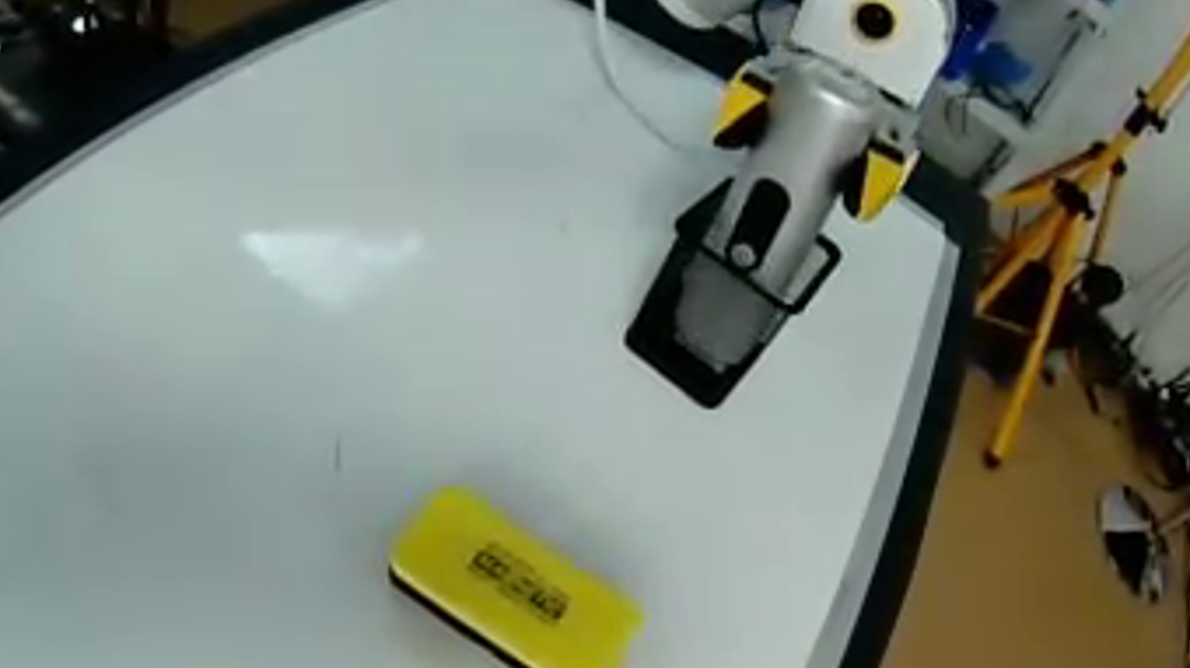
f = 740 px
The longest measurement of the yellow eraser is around 11 cm.
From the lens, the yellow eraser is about 31 cm away.
